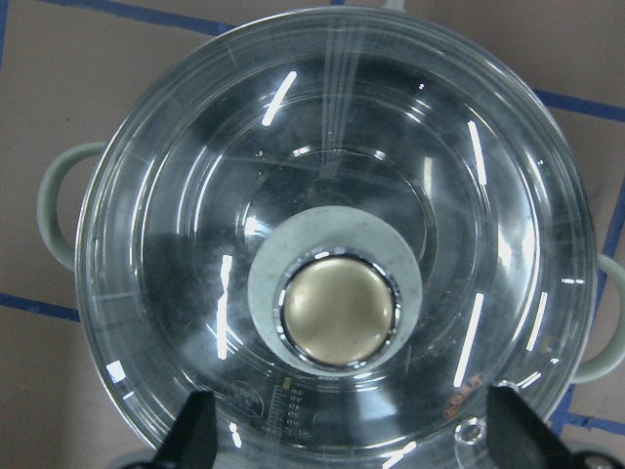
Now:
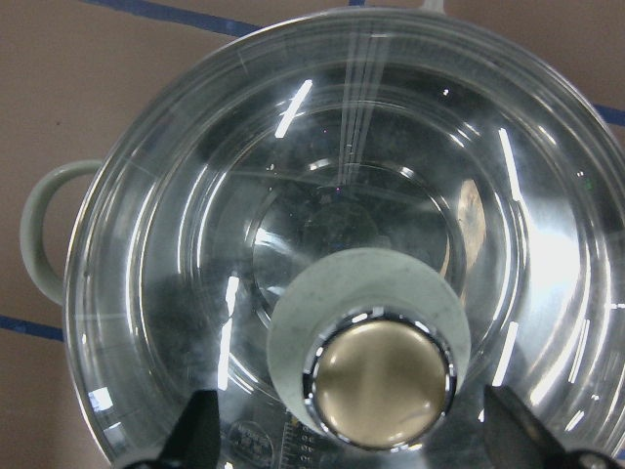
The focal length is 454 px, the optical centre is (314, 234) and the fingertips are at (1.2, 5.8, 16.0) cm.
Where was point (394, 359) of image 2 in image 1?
[350, 289]
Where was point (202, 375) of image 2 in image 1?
[203, 344]
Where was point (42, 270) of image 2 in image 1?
[56, 240]
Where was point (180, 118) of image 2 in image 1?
[174, 104]
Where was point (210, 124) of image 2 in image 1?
[202, 110]
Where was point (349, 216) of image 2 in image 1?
[331, 197]
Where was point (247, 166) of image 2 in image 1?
[238, 152]
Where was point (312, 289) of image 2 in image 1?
[284, 241]
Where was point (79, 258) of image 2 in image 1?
[88, 225]
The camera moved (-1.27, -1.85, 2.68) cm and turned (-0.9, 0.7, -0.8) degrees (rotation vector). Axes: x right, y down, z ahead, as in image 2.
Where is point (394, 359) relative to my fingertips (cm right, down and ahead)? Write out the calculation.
In image 1: (350, 289)
Lens distortion: small
With the camera's turn undone = (350, 289) rotated by (0.9, -0.7, 0.8) degrees = (344, 282)
Shift in y = 282 − 359 = -77 px
Pixels from centre = 282 − 234 = 48 px
Depth = (focal length × move down − pixels from centre × move ahead) ÷ shift = (454 × (-1.85) − 48 × 2.68) ÷ (-77) = (-839.9 − 128.64) ÷ (-77) = -968.54 ÷ (-77) = 12.6 cm
Right of the camera = (x − centre x) × depth ÷ focal length = (394 − 314) × 12.6 ÷ 454 = 2.2 cm
Down from the camera = (y − centre y) × depth ÷ focal length = (359 − 234) × 12.6 ÷ 454 = 3.5 cm
From the fingertips = (right, down, depth) − fingertips = (2.2, 3.5, 12.6) − (1.2, 5.8, 16.0) = (1.0, -2.3, -3.4) cm
Between the fingers? no
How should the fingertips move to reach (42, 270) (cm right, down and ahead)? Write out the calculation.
In image 1: (56, 240)
Lens distortion: small
With the camera's turn undone = (56, 240) rotated by (0.9, -0.7, 0.8) degrees = (49, 229)
Shift in y = 229 − 270 = -41 px
Pixels from centre = 229 − 234 = -5 px
Depth = (focal length × move down − pixels from centre × move ahead) ÷ shift = (454 × (-1.85) − (-5) × 2.68) ÷ (-41) = (-839.9 − (-13.4)) ÷ (-41) = -826.5 ÷ (-41) = 20.2 cm
Right of the camera = (x − centre x) × depth ÷ focal length = (42 − 314) × 20.2 ÷ 454 = -12.1 cm
Down from the camera = (y − centre y) × depth ÷ focal length = (270 − 234) × 20.2 ÷ 454 = 1.6 cm
From the fingertips = (right, down, depth) − fingertips = (-12.1, 1.6, 20.2) − (1.2, 5.8, 16.0) = (-13.3, -4.2, 4.2) cm
Between the fingers? no
